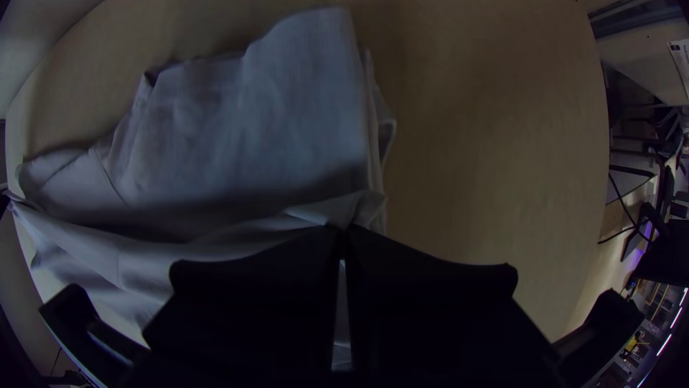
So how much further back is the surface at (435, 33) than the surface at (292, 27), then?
1.6 inches.
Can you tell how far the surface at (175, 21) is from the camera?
5.1 inches.
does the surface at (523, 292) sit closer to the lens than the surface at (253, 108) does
No.
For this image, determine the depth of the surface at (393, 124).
5.6 inches.
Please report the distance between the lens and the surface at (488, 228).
6.2 inches.
